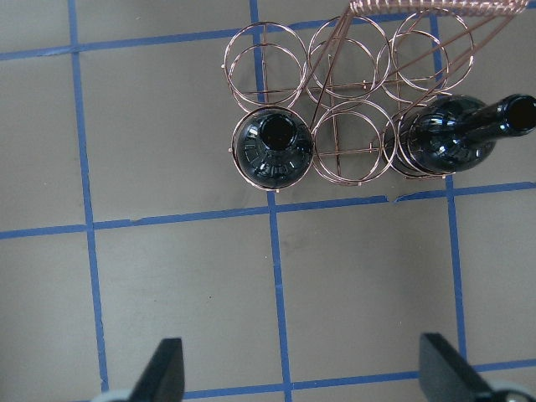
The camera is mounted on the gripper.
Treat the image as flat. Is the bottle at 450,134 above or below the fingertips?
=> Above
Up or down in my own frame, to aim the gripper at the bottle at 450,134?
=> up
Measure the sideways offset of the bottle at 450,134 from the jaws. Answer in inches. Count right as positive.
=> +5.8
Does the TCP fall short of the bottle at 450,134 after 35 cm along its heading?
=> Nope
